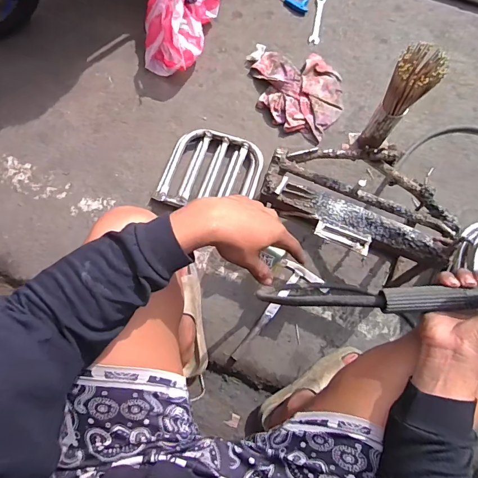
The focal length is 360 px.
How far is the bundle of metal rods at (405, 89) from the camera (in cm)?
67.1
